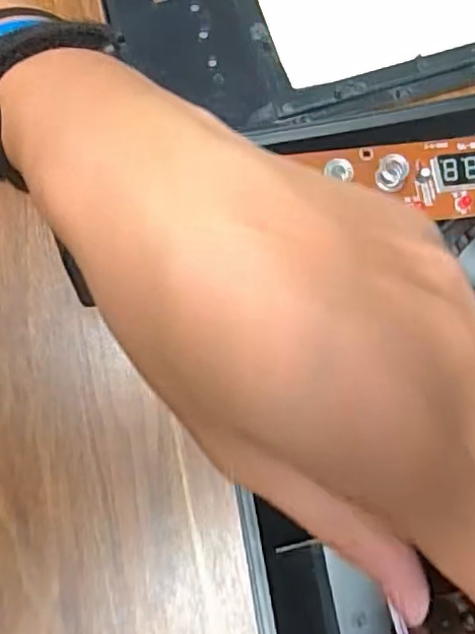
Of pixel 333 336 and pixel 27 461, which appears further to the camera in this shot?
pixel 27 461

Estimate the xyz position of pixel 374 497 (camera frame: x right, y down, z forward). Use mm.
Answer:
(28, 34, 137)

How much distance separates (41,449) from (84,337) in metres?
0.055

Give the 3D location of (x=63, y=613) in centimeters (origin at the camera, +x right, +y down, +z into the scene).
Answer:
(-7.5, 12.2, 31.2)

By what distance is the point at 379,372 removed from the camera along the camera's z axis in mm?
133

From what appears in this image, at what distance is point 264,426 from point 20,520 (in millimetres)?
212

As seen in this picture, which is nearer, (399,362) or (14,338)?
(399,362)

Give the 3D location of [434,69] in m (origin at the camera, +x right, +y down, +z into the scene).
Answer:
(0.118, -0.146, 0.331)

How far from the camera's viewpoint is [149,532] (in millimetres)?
315

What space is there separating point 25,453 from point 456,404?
240 mm

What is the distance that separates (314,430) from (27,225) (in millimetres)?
255

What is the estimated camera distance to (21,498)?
317 mm

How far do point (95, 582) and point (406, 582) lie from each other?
0.574 ft

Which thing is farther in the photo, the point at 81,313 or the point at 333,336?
the point at 81,313

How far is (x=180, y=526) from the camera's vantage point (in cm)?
31.4

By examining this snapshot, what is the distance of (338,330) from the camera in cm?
13.4

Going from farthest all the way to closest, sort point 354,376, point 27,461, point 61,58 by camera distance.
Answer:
1. point 27,461
2. point 61,58
3. point 354,376

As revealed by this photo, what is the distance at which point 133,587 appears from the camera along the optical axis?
1.023 ft

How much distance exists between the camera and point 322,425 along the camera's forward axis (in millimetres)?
135

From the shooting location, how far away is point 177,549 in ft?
1.027

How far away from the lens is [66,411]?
0.327 metres

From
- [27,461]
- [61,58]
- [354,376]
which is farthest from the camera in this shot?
[27,461]
